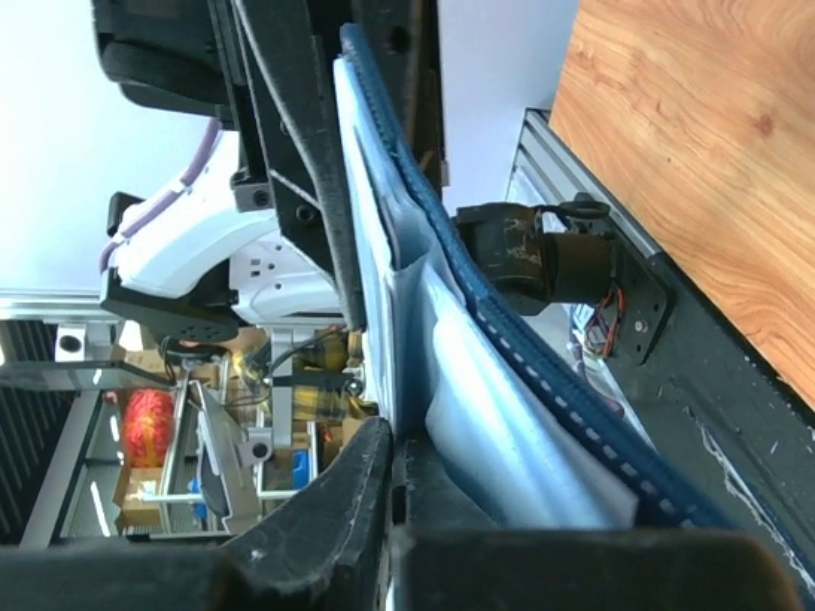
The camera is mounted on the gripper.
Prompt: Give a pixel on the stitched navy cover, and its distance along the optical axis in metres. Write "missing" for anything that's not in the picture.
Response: <556, 388>, 0.095 meters

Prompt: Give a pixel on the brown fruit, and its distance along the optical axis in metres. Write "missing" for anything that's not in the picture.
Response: missing

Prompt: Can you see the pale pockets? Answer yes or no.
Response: Yes.

